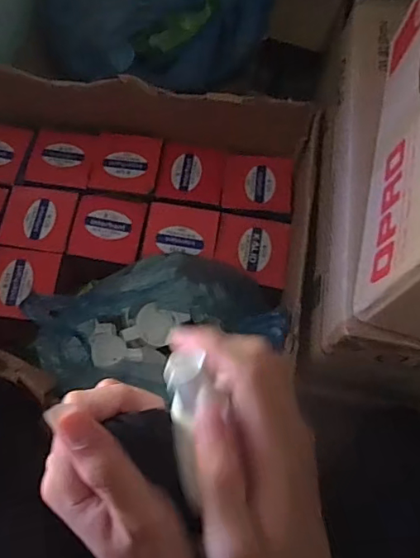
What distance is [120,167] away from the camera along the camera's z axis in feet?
2.972

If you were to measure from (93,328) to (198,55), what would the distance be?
50.4 cm

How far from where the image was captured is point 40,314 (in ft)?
2.232

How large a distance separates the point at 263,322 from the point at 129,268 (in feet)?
0.767

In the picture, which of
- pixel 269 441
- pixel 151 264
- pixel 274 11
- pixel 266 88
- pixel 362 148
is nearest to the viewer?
pixel 269 441

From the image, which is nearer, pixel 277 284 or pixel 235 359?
pixel 235 359

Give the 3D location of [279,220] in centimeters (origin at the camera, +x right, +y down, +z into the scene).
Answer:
(11.4, -10.3, 90.4)

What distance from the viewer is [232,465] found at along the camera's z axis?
237 mm

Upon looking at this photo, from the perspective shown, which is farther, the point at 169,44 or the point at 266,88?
the point at 266,88

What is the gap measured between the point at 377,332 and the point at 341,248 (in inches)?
4.66

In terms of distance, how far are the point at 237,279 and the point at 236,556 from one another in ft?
1.937

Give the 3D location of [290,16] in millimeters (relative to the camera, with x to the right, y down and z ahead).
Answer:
(173, -586, 1134)

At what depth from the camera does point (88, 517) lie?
238 millimetres

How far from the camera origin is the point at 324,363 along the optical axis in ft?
2.040

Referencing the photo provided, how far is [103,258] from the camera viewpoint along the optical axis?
846mm

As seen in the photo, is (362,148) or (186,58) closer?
(362,148)

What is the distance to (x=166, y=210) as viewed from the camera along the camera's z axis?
87.4cm

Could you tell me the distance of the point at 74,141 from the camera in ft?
3.038

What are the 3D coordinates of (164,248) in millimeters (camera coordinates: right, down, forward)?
(-79, -52, 851)

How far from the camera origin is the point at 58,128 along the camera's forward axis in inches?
36.64

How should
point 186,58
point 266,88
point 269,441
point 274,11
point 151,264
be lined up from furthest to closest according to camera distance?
point 266,88, point 274,11, point 186,58, point 151,264, point 269,441

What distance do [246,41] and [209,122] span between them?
0.155 metres

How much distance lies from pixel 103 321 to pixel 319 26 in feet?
2.765
